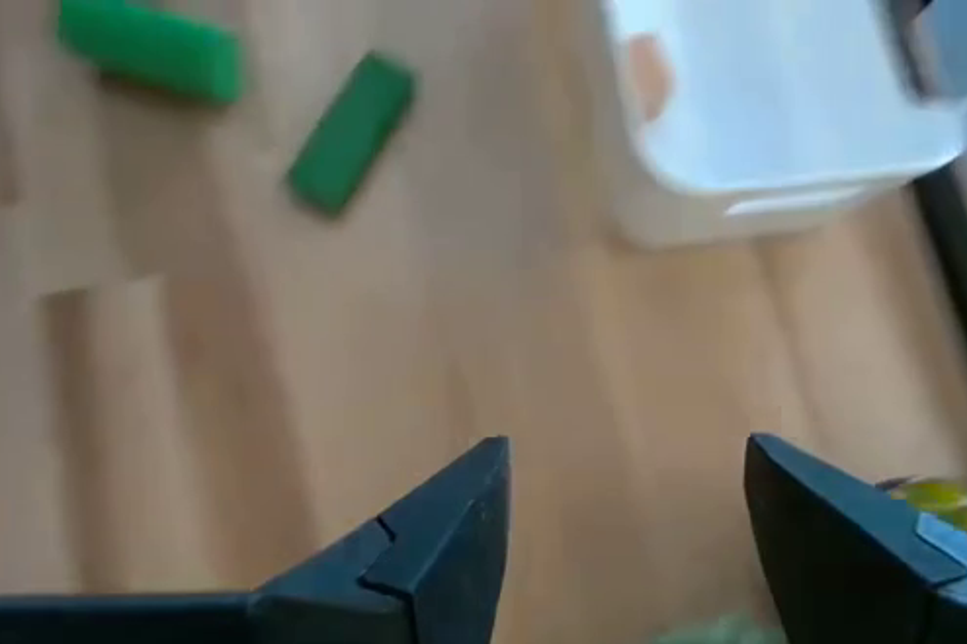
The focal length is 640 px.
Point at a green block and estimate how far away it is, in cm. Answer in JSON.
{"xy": [370, 106], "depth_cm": 28.1}
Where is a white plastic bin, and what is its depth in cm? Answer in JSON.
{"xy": [794, 127], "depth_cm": 33.3}
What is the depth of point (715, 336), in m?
0.31
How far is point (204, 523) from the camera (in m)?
0.25
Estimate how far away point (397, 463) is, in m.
0.27
